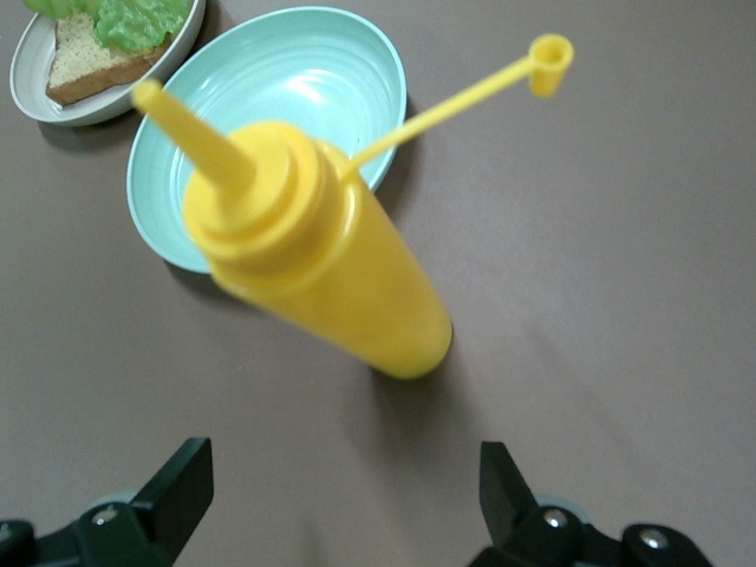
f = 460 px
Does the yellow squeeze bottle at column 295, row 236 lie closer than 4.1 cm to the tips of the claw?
No

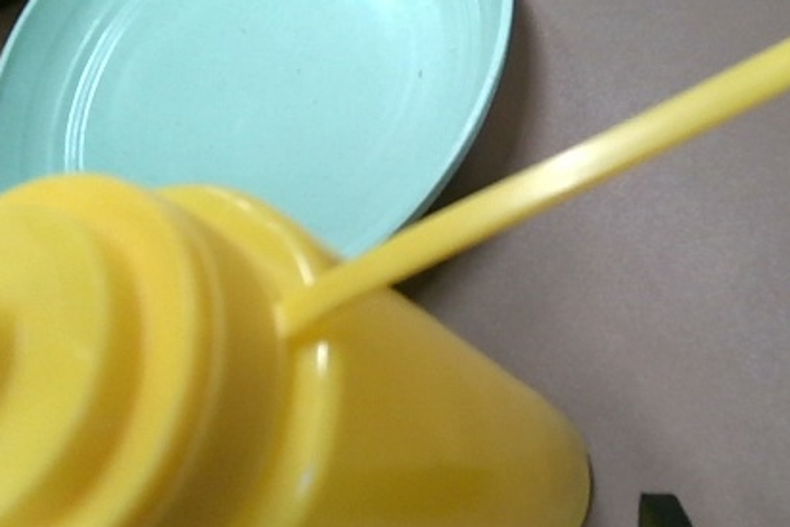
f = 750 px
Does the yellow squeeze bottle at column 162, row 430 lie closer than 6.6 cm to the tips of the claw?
No

